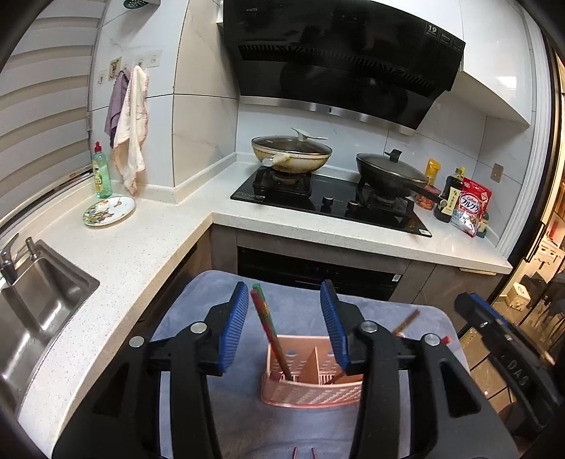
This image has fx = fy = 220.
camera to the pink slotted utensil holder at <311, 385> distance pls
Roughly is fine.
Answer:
About 19 centimetres
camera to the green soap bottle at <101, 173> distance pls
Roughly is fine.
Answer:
About 59 centimetres
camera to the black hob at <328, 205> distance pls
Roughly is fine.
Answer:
About 75 centimetres
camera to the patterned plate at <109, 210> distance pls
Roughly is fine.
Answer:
About 55 centimetres
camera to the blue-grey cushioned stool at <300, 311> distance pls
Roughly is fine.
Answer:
About 44 centimetres
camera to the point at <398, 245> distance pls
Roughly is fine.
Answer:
About 61 centimetres
